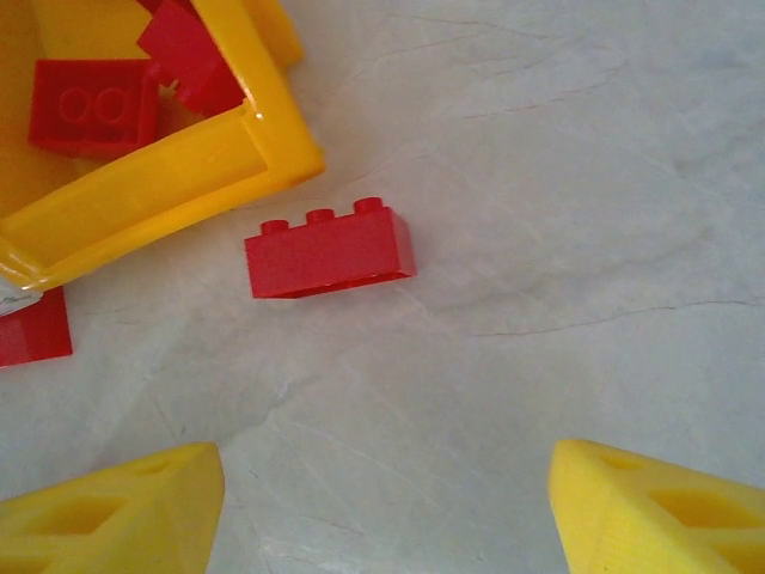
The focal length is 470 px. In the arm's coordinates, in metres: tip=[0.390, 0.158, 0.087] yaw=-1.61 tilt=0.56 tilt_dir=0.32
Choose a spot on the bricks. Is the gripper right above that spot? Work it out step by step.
Bricks: at (330, 250)
Where the gripper would land: (428, 402)
Error right in the picture ≈ -0.025 m
Error up in the picture ≈ 0.050 m
Picture right, in the arm's axes = (cos(yaw), sin(yaw)) = (cos(-1.61), sin(-1.61)) = (-0.039, -0.999)
Picture up, in the arm's axes = (-sin(yaw), cos(yaw)) = (0.999, -0.039)
Move = error right × picture right + error up × picture up = -0.025 × (-0.039, -0.999) + 0.050 × (0.999, -0.039) = (0.051, 0.023) m
Target = tip + move = (0.390, 0.158) + (0.051, 0.023) = (0.441, 0.181) m
Distance to move = √(0.051² + 0.023²) = 0.056 m
Lined up (within 0.02 m)? 0.056 ≥ 0.02, so no
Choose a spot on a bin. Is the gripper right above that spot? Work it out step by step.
Bin: at (179, 179)
Where the gripper would land: (428, 402)
Error right in the picture ≈ -0.072 m
Error up in the picture ≈ 0.073 m
Picture right, in the arm's axes = (cos(yaw), sin(yaw)) = (cos(-1.61), sin(-1.61)) = (-0.039, -0.999)
Picture up, in the arm's axes = (-sin(yaw), cos(yaw)) = (0.999, -0.039)
Move = error right × picture right + error up × picture up = -0.072 × (-0.039, -0.999) + 0.073 × (0.999, -0.039) = (0.076, 0.069) m
Target = tip + move = (0.390, 0.158) + (0.076, 0.069) = (0.466, 0.227) m
Distance to move = √(0.076² + 0.069²) = 0.103 m
Lined up (within 0.02 m)? 0.103 ≥ 0.02, so no
